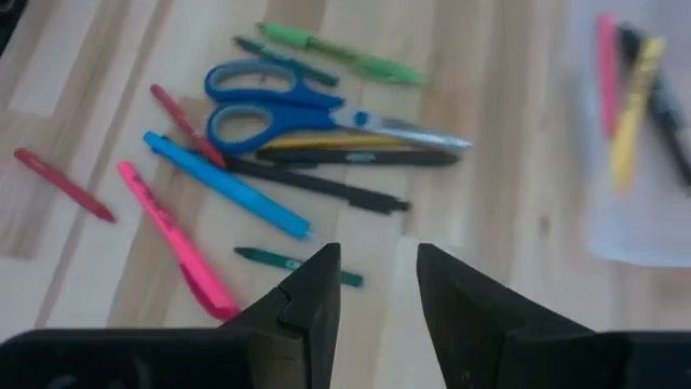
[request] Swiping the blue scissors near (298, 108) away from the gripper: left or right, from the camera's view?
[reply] Left
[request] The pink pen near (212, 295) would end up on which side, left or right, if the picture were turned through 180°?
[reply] Right
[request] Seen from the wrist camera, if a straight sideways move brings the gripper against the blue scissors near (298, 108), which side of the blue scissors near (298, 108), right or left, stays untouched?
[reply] Left
